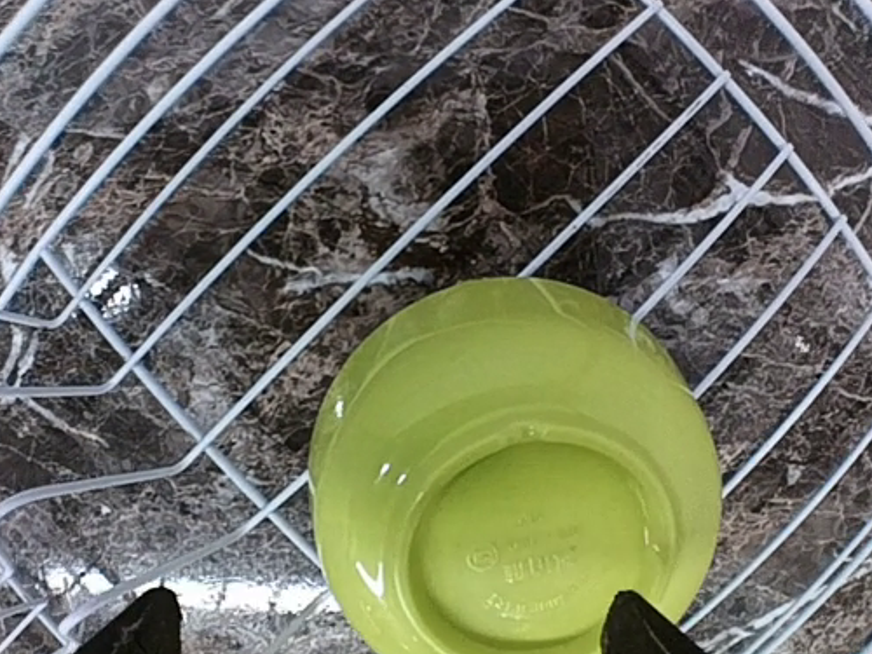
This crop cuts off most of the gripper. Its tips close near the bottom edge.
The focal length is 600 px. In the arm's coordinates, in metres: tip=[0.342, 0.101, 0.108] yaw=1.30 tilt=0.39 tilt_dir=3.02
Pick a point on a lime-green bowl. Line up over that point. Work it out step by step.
Lime-green bowl: pixel (513, 456)
Going straight down, the gripper lands at: (398, 579)
Offset right in the image ≈ 0.022 m
Offset up in the image ≈ 0.026 m
Image right, in the arm's axes = (cos(yaw), sin(yaw)) = (cos(1.30), sin(1.30)) = (0.267, 0.964)
Image up, in the arm's axes = (-sin(yaw), cos(yaw)) = (-0.964, 0.267)
Move = offset right × image right + offset up × image up = 0.022 × (0.267, 0.964) + 0.026 × (-0.964, 0.267) = (-0.019, 0.028) m
New position = tip + move = (0.342, 0.101) + (-0.019, 0.028) = (0.323, 0.129) m
Length of the move = √((-0.019)² + 0.028²) = 0.034 m
Lined up to begin with (within 0.02 m)? 0.034 ≥ 0.02, so no
